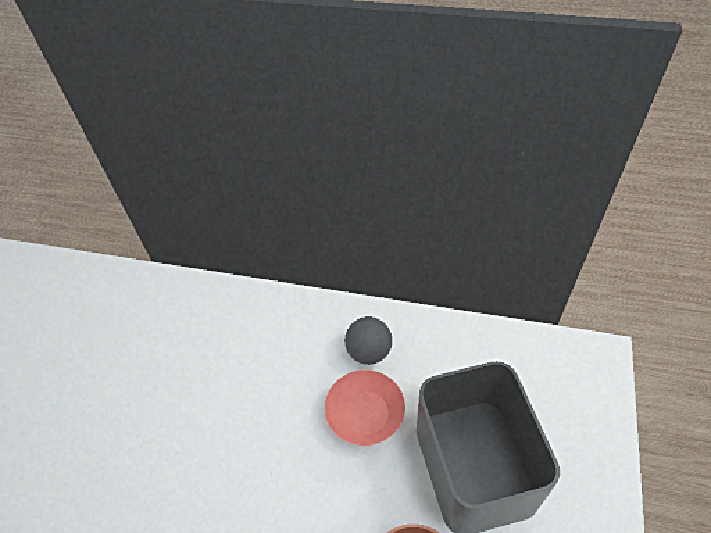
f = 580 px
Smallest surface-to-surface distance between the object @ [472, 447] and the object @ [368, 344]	7.6 centimeters
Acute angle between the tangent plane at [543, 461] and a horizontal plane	90 degrees
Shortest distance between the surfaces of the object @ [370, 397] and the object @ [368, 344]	0.8 centimeters
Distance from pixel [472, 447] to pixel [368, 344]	15.9 centimeters
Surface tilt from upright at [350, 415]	88 degrees
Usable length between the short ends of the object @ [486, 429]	12.5 centimeters
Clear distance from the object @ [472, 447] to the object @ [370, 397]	1.4 centimeters
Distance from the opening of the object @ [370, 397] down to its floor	1.8 centimeters
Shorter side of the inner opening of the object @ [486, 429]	9.5 centimeters
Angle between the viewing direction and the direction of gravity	38 degrees
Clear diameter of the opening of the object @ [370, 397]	8.8 centimeters
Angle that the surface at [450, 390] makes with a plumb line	0 degrees
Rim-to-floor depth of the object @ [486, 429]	9.3 centimeters
